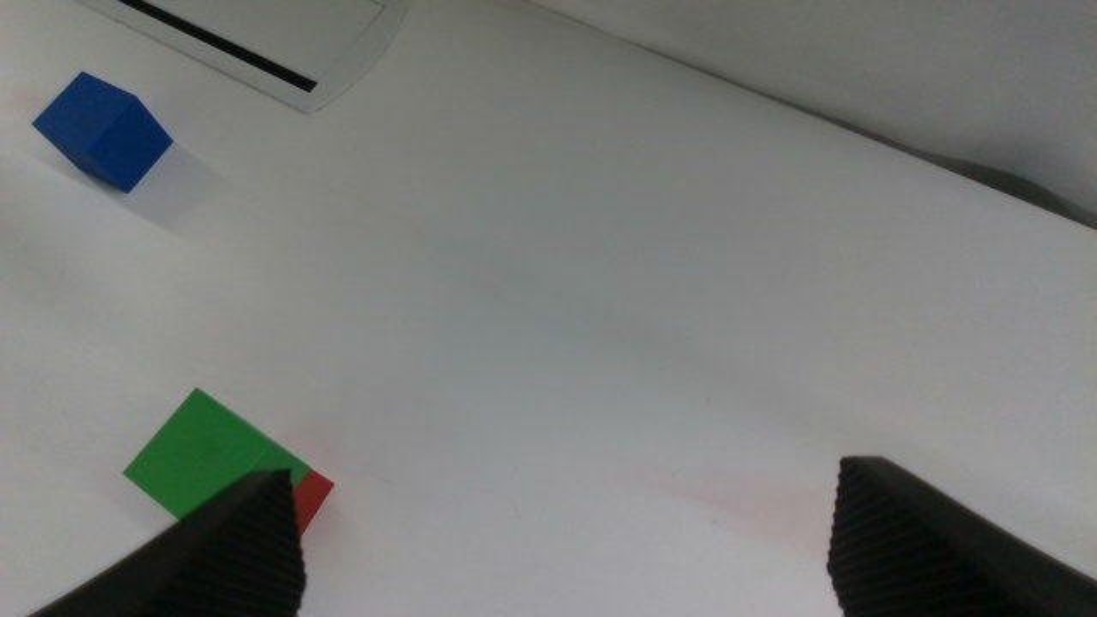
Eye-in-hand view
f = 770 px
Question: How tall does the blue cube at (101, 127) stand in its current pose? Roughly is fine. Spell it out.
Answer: Five centimetres.

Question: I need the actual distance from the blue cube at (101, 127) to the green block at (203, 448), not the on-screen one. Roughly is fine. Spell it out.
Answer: Twenty-four centimetres.

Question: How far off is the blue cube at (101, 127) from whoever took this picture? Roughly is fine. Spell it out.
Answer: Forty-nine centimetres.

